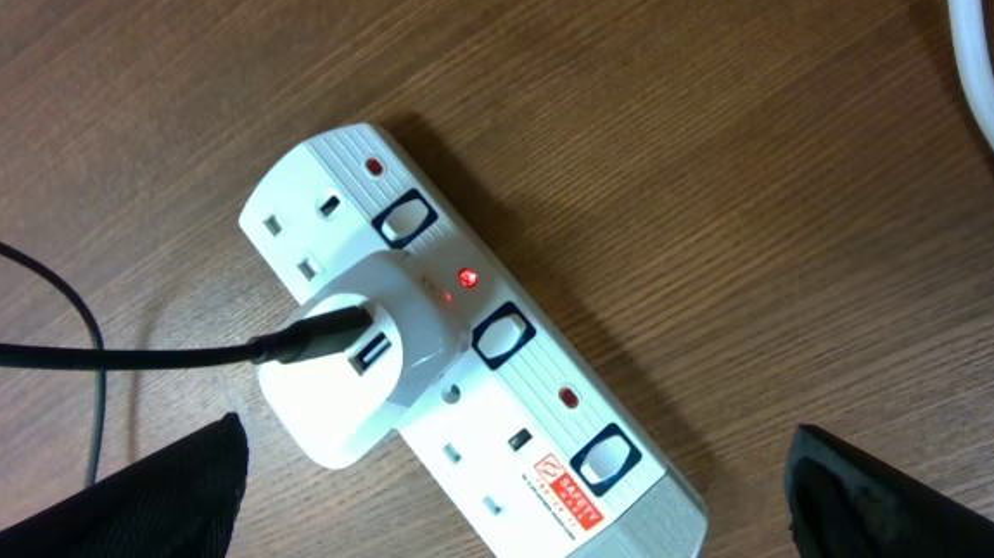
(1) fingertips to the white power strip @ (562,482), forward component along the gripper's axis only?
Solution: 0.066 meters
(2) L/R offset to the white power strip from the tips?
Solution: 0.015 meters right
(3) What is the lateral distance, with direction, from the gripper tips to the red light @ (465,275)?
Solution: 0.019 meters left
(4) What is the distance that the fingertips are from the white plug @ (343,394)?
Solution: 0.092 meters
